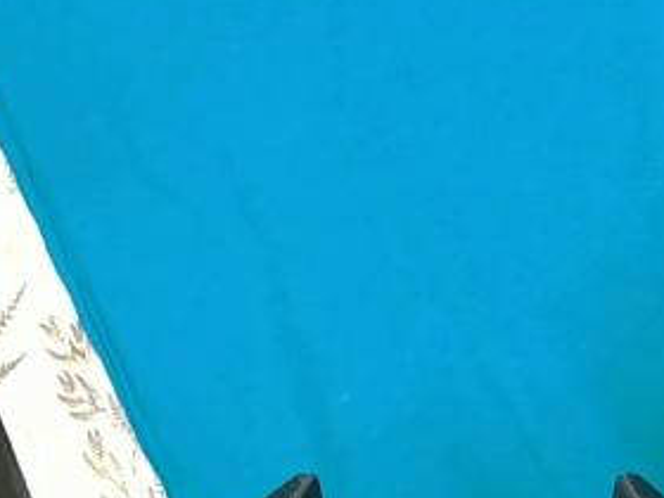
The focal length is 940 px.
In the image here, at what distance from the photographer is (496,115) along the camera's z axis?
0.270 meters

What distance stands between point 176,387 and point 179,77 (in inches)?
4.30

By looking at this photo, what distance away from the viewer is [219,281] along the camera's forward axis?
0.316m

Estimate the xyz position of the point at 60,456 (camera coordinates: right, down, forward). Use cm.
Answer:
(-9.7, 7.5, 34.4)

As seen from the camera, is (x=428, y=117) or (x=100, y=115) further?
(x=100, y=115)

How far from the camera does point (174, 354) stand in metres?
0.320

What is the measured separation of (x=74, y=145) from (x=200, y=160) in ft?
0.209

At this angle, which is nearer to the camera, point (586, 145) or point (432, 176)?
point (586, 145)

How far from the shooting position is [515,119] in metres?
0.266

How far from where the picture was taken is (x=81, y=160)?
0.366m

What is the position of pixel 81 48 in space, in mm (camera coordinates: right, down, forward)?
(-92, -73, 379)

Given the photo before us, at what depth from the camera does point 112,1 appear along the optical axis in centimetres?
37.5

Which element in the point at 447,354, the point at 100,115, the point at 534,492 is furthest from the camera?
the point at 100,115

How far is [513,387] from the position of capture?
9.75 inches

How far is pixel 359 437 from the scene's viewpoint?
0.892 feet

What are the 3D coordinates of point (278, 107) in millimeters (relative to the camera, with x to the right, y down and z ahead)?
(-16, -45, 317)

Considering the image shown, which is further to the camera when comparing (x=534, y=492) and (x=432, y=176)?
(x=432, y=176)

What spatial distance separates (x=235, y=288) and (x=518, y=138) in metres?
0.105

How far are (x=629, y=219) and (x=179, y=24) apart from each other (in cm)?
18.5

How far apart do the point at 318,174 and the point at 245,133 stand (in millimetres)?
35

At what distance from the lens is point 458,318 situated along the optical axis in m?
0.262

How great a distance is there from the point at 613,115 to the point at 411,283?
74 mm

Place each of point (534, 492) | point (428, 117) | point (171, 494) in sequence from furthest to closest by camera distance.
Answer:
point (171, 494)
point (428, 117)
point (534, 492)
